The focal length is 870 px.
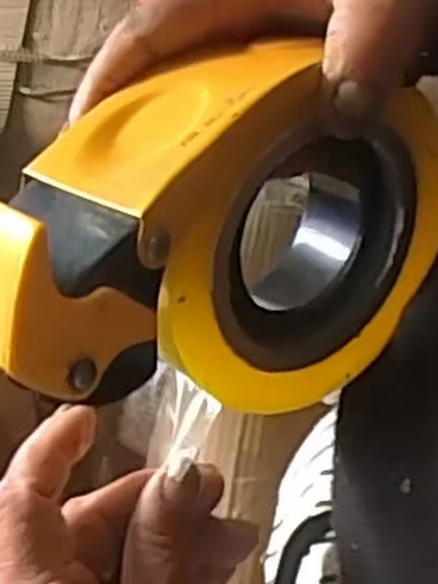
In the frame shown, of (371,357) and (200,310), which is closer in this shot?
(200,310)

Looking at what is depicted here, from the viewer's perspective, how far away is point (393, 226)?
0.309 m

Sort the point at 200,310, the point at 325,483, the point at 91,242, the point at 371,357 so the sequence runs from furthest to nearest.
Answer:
the point at 325,483 → the point at 371,357 → the point at 200,310 → the point at 91,242

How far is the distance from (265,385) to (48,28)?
687mm

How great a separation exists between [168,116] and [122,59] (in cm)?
3.2

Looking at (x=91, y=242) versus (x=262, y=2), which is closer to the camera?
(x=91, y=242)

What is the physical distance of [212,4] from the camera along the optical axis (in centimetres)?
26.8

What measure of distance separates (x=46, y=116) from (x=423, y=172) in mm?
586

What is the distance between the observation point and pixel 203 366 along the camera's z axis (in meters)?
0.272

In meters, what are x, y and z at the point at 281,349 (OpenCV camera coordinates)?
(0.020, 0.018, 0.297)

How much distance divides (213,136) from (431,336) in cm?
9.7

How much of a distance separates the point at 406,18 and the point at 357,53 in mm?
21

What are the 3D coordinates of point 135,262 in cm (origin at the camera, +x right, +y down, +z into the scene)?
(-2.2, -0.8, 22.2)

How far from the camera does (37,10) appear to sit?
2.916ft

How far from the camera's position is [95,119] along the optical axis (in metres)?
0.257

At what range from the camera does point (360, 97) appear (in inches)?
9.77

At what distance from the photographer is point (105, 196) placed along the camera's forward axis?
9.13 inches

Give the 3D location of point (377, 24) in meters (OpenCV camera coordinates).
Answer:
(0.044, -0.075, 0.245)

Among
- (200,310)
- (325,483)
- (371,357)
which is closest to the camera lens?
(200,310)

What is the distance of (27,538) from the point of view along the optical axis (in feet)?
0.878

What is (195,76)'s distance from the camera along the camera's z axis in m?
0.263

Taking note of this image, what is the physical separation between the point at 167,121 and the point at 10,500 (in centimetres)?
12.7
